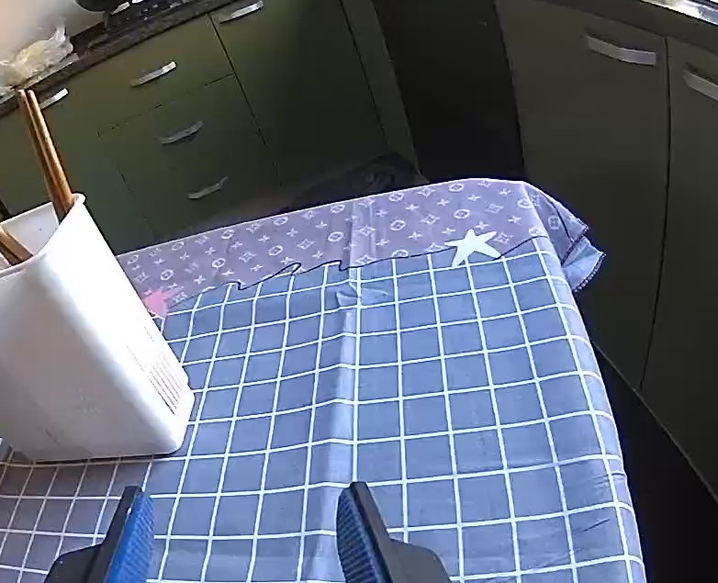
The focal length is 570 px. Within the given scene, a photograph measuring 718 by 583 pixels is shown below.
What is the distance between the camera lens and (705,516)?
32.81 inches

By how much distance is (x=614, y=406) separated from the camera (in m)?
1.053

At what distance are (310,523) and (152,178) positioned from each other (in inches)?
67.00

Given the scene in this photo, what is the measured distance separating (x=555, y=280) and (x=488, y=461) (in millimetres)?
143

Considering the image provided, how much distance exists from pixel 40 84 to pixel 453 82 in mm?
1186

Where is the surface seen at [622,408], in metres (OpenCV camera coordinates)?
(0.549, 0.215, 1.056)

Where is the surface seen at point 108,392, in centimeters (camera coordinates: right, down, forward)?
(-13.4, 5.3, 28.0)

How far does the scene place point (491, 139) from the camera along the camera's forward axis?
1.210 meters

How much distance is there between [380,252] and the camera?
430mm

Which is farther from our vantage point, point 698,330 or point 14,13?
point 14,13

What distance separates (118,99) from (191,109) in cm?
23.2

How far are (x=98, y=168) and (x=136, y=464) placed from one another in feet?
5.239

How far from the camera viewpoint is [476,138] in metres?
1.278

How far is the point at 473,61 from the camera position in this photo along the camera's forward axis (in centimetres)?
109.2

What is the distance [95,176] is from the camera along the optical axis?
1674mm

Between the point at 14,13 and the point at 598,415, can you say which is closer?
the point at 598,415

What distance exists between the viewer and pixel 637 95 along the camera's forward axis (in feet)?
2.221

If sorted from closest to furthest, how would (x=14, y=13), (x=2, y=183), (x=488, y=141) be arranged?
(x=488, y=141) < (x=2, y=183) < (x=14, y=13)

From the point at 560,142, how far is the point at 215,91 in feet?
3.739

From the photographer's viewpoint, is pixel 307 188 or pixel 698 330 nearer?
pixel 698 330

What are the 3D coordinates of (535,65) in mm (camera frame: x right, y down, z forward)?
(315, -387, 885)

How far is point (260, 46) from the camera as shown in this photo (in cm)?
164.0

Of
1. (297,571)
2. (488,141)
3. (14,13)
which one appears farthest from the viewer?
(14,13)
